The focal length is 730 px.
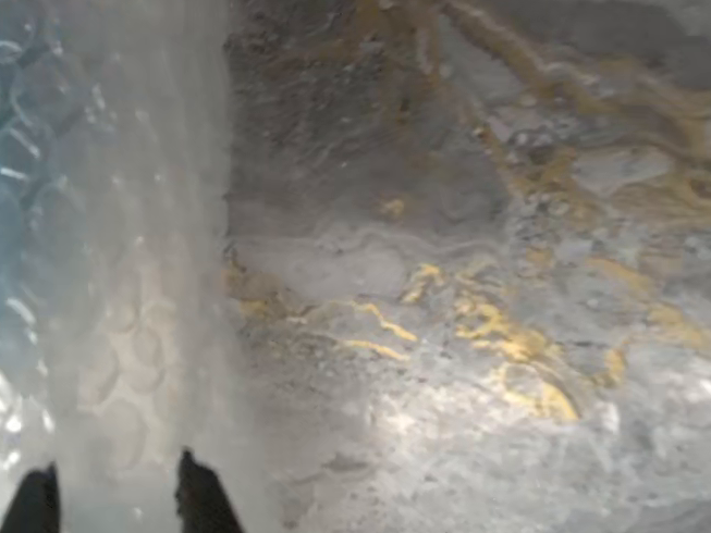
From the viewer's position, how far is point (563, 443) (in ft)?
0.610

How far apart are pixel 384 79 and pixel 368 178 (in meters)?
0.021

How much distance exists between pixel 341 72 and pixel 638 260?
69 millimetres

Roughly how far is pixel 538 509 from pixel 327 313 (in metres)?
0.057

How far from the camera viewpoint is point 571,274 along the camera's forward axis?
0.579 ft

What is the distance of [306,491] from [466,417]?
42 mm

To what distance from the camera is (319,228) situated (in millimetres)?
178

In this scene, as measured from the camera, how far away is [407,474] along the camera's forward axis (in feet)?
0.628

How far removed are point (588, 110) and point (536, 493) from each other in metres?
0.078

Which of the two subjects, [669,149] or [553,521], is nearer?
[669,149]

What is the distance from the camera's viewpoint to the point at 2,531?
0.265 feet

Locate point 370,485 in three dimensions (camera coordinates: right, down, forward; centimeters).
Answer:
(0.1, 4.6, 19.3)

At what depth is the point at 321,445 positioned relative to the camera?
0.192m

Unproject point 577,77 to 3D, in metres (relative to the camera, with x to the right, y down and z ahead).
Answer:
(0.043, -0.037, 0.166)

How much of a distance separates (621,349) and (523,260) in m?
0.024

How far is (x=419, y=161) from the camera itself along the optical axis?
0.173m

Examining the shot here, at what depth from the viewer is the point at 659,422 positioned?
18.3 cm

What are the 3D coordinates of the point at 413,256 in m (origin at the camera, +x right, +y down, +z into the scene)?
(0.011, -0.003, 0.178)

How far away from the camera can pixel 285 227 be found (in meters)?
0.179
